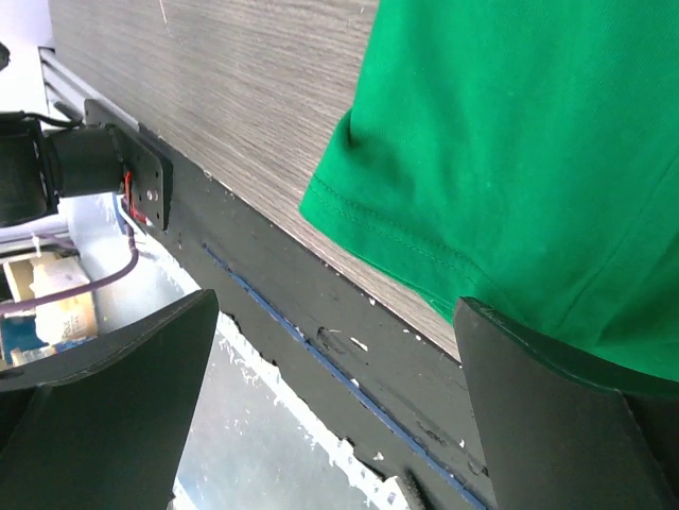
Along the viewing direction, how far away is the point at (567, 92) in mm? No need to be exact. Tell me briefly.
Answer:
About 116 mm.
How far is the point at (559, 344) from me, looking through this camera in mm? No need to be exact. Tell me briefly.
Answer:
It's about 96 mm away.
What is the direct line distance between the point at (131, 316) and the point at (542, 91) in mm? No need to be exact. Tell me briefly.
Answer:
544 mm or so.
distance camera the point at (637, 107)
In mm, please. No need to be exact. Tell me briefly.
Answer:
Approximately 103 mm.
